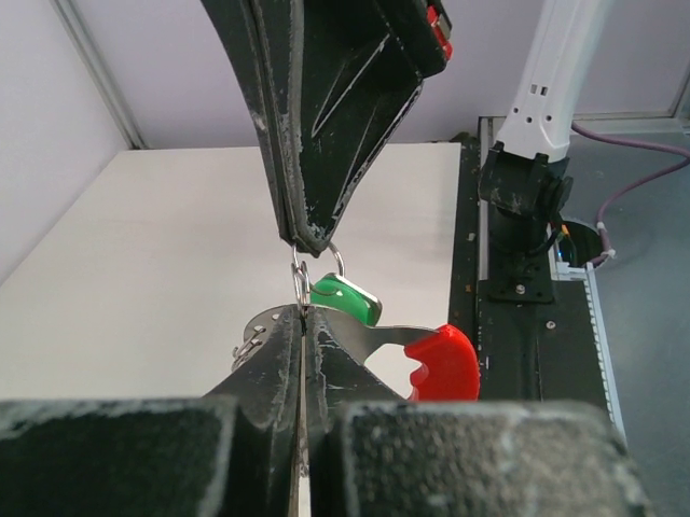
Prompt: What depth would a depth sensor at the camera report for the point at (529, 229) in millimetres? Reply in plain English.
Response: Depth: 564 mm.

Prompt: Could you tell me how far apart the point at (529, 229) and the point at (653, 170) really are in millimetres? Reply in plain English.
Response: About 261 mm.

Prompt: What depth does the camera see the point at (662, 57) at in millimetres? Reply in plain English.
Response: It's about 711 mm away.

Prompt: I want to know how far the point at (507, 294) is from the point at (291, 155). In millimetres, please. Reply in plain English.
Response: Close to 473 mm.

